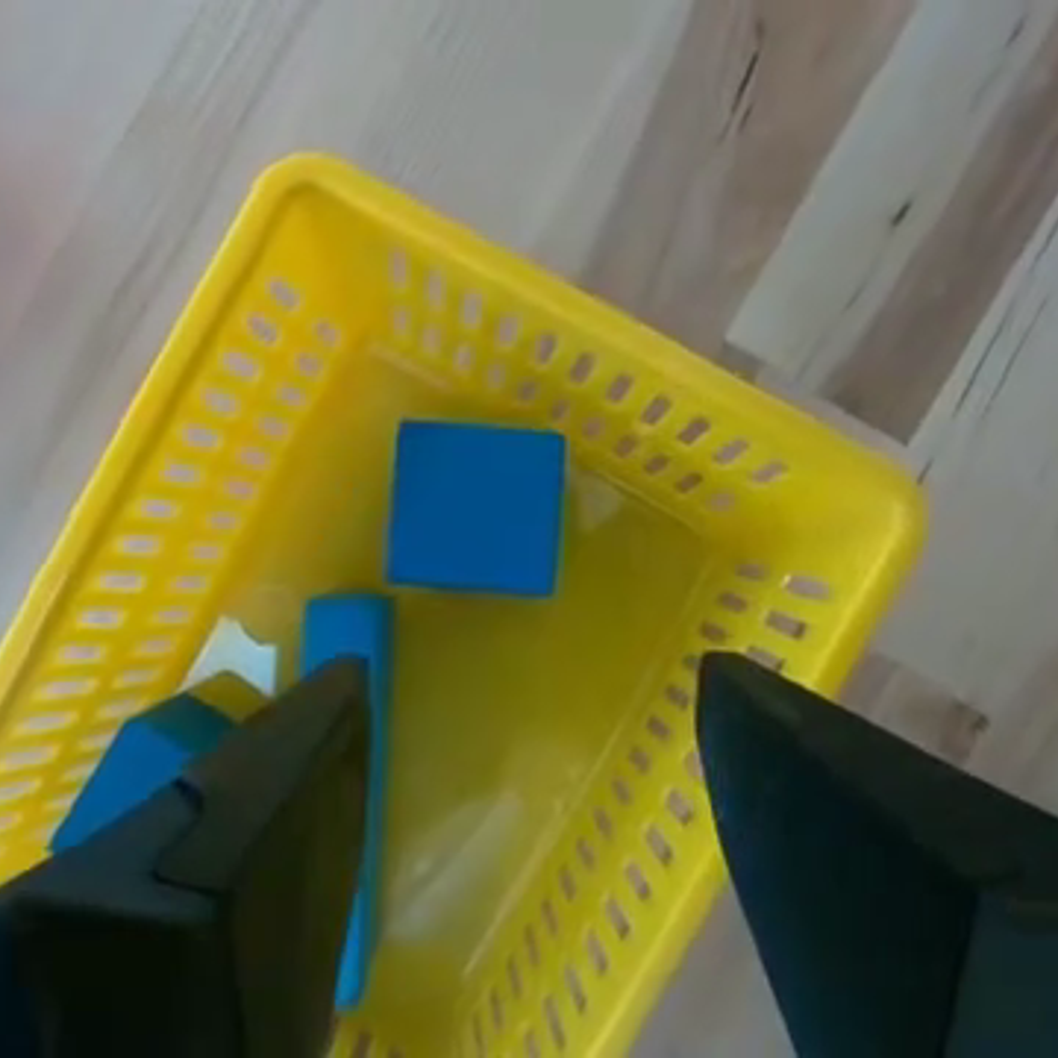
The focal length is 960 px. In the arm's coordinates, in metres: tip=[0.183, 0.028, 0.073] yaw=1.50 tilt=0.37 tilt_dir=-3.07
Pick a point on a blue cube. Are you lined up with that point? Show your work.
Blue cube: pixel (477, 506)
Spot straight below the gripper: (532, 636)
Gap right in the picture ≈ -0.010 m
Gap up in the picture ≈ 0.025 m
Picture right, in the arm's axes = (cos(yaw), sin(yaw)) = (cos(1.50), sin(1.50)) = (0.071, 0.997)
Picture up, in the arm's axes = (-sin(yaw), cos(yaw)) = (-0.997, 0.071)
Move = gap right * picture right + gap up * picture up = -0.010 * (0.071, 0.997) + 0.025 * (-0.997, 0.071) = (-0.026, -0.008) m
Target = tip + move = (0.183, 0.028) + (-0.026, -0.008) = (0.157, 0.020) m
Length of the move = sqrt((-0.026)^2 + (-0.008)^2) = 0.027 m
Lined up (within 0.02 m)? 0.027 >= 0.02, so no
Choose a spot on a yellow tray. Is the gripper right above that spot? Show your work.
Yellow tray: pixel (803, 483)
Spot straight below the gripper: (532, 636)
Gap right in the picture ≈ 0.042 m
Gap up in the picture ≈ 0.028 m
Picture right, in the arm's axes = (cos(yaw), sin(yaw)) = (cos(1.50), sin(1.50)) = (0.071, 0.997)
Picture up, in the arm's axes = (-sin(yaw), cos(yaw)) = (-0.997, 0.071)
Move = gap right * picture right + gap up * picture up = 0.042 * (0.071, 0.997) + 0.028 * (-0.997, 0.071) = (-0.025, 0.044) m
Target = tip + move = (0.183, 0.028) + (-0.025, 0.044) = (0.158, 0.072) m
Length of the move = sqrt((-0.025)^2 + 0.044^2) = 0.051 m
Lined up (within 0.02 m)? 0.051 >= 0.02, so no
